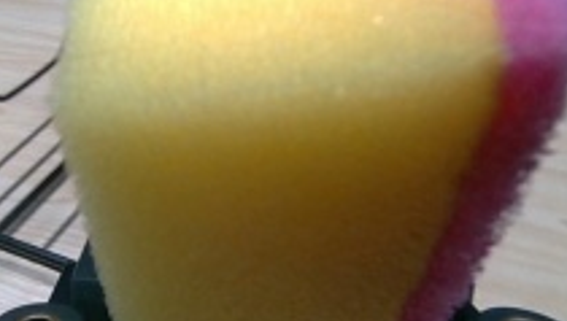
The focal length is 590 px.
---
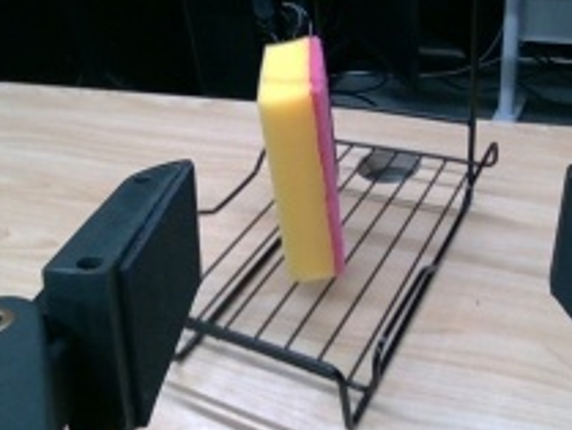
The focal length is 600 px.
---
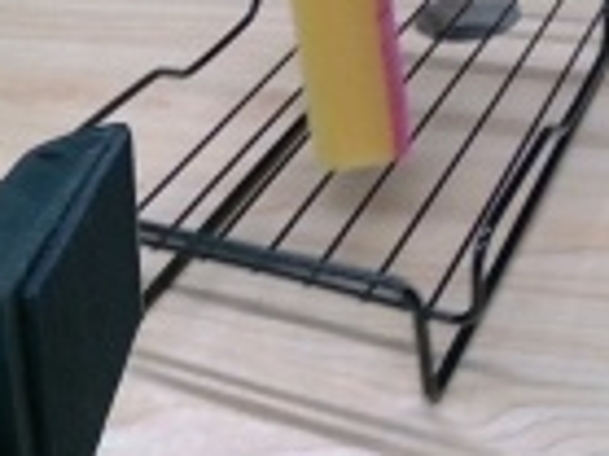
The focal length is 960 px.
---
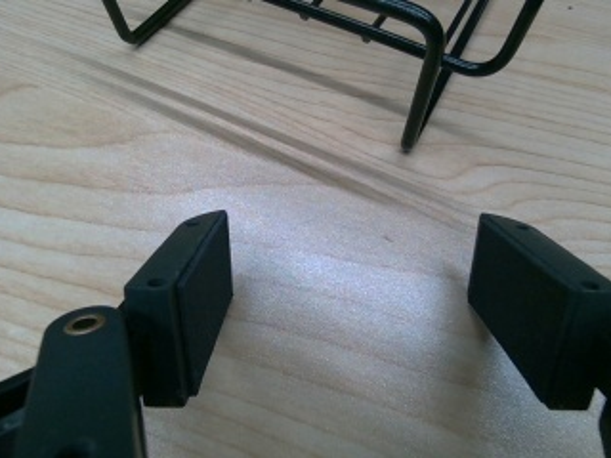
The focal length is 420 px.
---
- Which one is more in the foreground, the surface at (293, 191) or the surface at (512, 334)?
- Looks like the surface at (512, 334).
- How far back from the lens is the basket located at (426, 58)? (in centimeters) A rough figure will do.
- It's 9 centimetres away.
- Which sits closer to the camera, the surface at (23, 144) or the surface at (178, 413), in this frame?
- The surface at (178, 413) is closest.
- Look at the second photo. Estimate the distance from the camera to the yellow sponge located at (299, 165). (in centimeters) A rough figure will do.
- 28 centimetres or so.
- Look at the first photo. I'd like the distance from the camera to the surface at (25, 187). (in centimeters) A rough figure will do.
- Close to 30 centimetres.
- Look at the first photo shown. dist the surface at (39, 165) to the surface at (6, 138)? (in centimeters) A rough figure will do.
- About 4 centimetres apart.
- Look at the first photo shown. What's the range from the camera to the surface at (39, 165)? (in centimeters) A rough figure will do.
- Roughly 31 centimetres.
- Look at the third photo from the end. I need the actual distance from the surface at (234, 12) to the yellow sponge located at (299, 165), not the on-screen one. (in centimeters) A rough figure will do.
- ~145 centimetres
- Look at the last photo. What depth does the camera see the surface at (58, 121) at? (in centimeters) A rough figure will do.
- 14 centimetres, roughly.
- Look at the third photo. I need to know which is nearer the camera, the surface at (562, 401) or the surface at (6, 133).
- Should be the surface at (562, 401).
